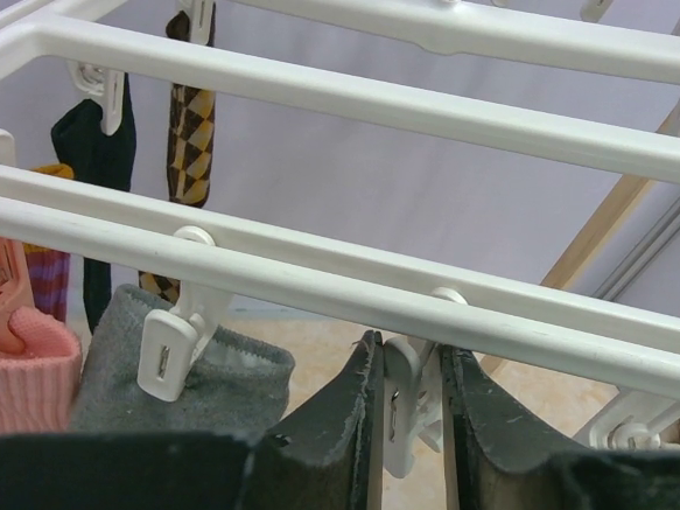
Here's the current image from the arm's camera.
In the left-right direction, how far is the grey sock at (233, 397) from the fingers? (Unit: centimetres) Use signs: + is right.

-6.1

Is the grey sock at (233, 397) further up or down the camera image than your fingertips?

down

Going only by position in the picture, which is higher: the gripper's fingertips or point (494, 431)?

the gripper's fingertips

